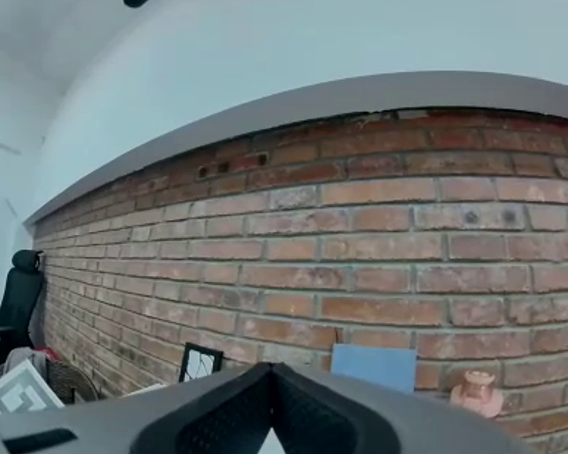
(1) Measure the surface at [281, 199] to the blue board near [374, 368], straight line. Use centimeters. Round it. Answer "unknown" if you can't see it.
Solution: Straight line: 39 centimeters.
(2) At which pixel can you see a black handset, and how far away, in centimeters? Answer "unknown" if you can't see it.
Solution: unknown
(3) At what distance from the camera does the surface at [254, 394] appear? Use centimeters. Round it.
Solution: Its depth is about 8 centimeters.
(4) the depth at the surface at [162, 155]? Use centimeters. Round it.
Solution: That's 62 centimeters.
